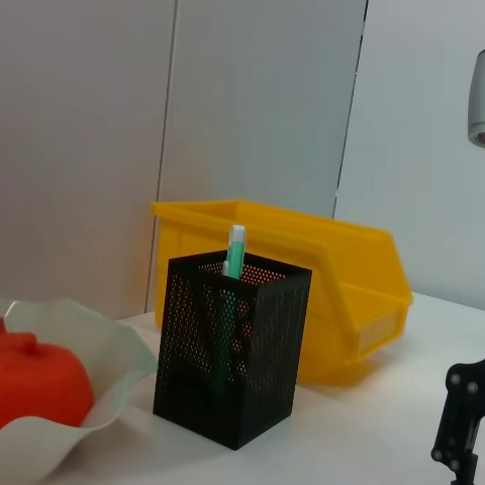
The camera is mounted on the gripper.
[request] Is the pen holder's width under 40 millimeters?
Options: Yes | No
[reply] No
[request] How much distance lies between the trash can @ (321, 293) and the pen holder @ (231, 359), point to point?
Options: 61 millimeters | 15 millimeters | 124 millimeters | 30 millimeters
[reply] 124 millimeters
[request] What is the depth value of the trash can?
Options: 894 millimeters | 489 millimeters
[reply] 489 millimeters
